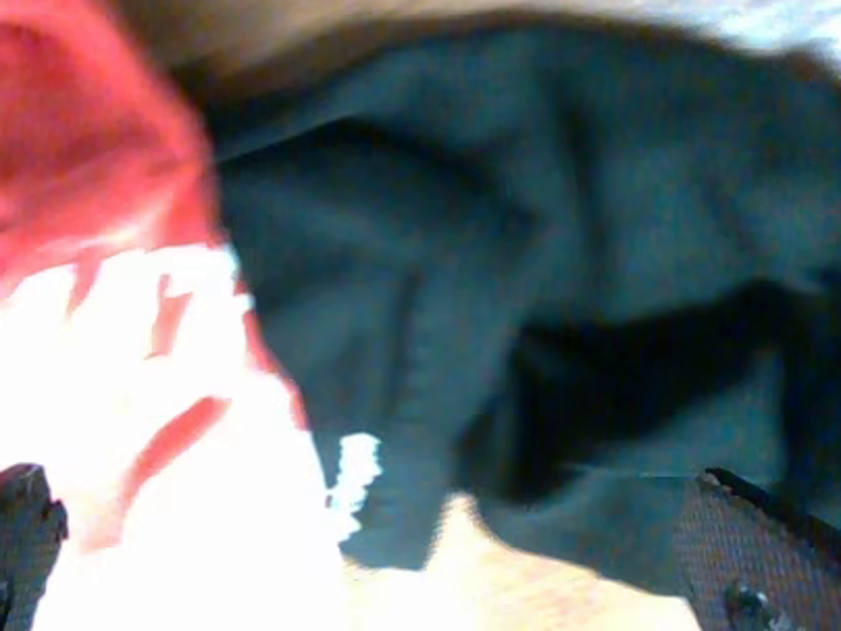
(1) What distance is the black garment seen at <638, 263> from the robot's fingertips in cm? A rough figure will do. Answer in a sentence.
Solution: The black garment seen at <638, 263> lies roughly 12 cm from the fingertips.
